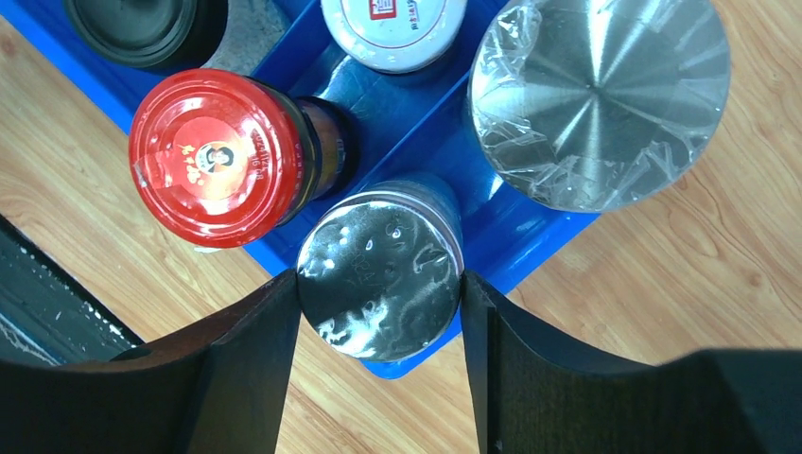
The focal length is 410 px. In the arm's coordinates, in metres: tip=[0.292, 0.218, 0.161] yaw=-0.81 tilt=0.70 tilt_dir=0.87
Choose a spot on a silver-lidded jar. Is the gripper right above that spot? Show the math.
Silver-lidded jar: at (379, 267)
Going straight down, the gripper lands at: (380, 278)
Offset right in the image ≈ 0.003 m
Offset up in the image ≈ 0.009 m
Image right, in the arm's axes = (cos(yaw), sin(yaw)) = (cos(-0.81), sin(-0.81)) = (0.689, -0.724)
Image up, in the arm's axes = (-sin(yaw), cos(yaw)) = (0.724, 0.689)
Move = offset right * image right + offset up * image up = 0.003 * (0.689, -0.724) + 0.009 * (0.724, 0.689) = (0.009, 0.004) m
New position = tip + move = (0.292, 0.218) + (0.009, 0.004) = (0.301, 0.222) m
Length of the move = sqrt(0.009^2 + 0.004^2) = 0.010 m
Lined up (within 0.02 m)? 0.010 < 0.02, so yes
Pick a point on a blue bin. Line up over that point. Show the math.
Blue bin: at (405, 108)
Going straight down, the gripper lands at: (380, 278)
Offset right in the image ≈ -0.001 m
Offset up in the image ≈ 0.074 m
Image right, in the arm's axes = (cos(yaw), sin(yaw)) = (cos(-0.81), sin(-0.81)) = (0.689, -0.724)
Image up, in the arm's axes = (-sin(yaw), cos(yaw)) = (0.724, 0.689)
Move = offset right * image right + offset up * image up = -0.001 * (0.689, -0.724) + 0.074 * (0.724, 0.689) = (0.053, 0.052) m
New position = tip + move = (0.292, 0.218) + (0.053, 0.052) = (0.345, 0.270) m
Length of the move = sqrt(0.053^2 + 0.052^2) = 0.074 m
Lined up to begin with (within 0.02 m)? 0.074 >= 0.02, so no
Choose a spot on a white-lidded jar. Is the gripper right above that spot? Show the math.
White-lidded jar: at (396, 33)
Going straight down, the gripper lands at: (380, 278)
Offset right in the image ≈ 0.002 m
Offset up in the image ≈ 0.093 m
Image right, in the arm's axes = (cos(yaw), sin(yaw)) = (cos(-0.81), sin(-0.81)) = (0.689, -0.724)
Image up, in the arm's axes = (-sin(yaw), cos(yaw)) = (0.724, 0.689)
Move = offset right * image right + offset up * image up = 0.002 * (0.689, -0.724) + 0.093 * (0.724, 0.689) = (0.069, 0.063) m
New position = tip + move = (0.292, 0.218) + (0.069, 0.063) = (0.361, 0.281) m
Length of the move = sqrt(0.069^2 + 0.063^2) = 0.093 m
Lined up (within 0.02 m)? 0.093 >= 0.02, so no
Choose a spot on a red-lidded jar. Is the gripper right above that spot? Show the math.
Red-lidded jar: at (237, 148)
Going straight down, the gripper lands at: (380, 278)
Offset right in the image ≈ -0.051 m
Offset up in the image ≈ 0.046 m
Image right, in the arm's axes = (cos(yaw), sin(yaw)) = (cos(-0.81), sin(-0.81)) = (0.689, -0.724)
Image up, in the arm's axes = (-sin(yaw), cos(yaw)) = (0.724, 0.689)
Move = offset right * image right + offset up * image up = -0.051 * (0.689, -0.724) + 0.046 * (0.724, 0.689) = (-0.002, 0.069) m
New position = tip + move = (0.292, 0.218) + (-0.002, 0.069) = (0.290, 0.287) m
Length of the move = sqrt((-0.002)^2 + 0.069^2) = 0.069 m
Lined up (within 0.02 m)? 0.069 >= 0.02, so no
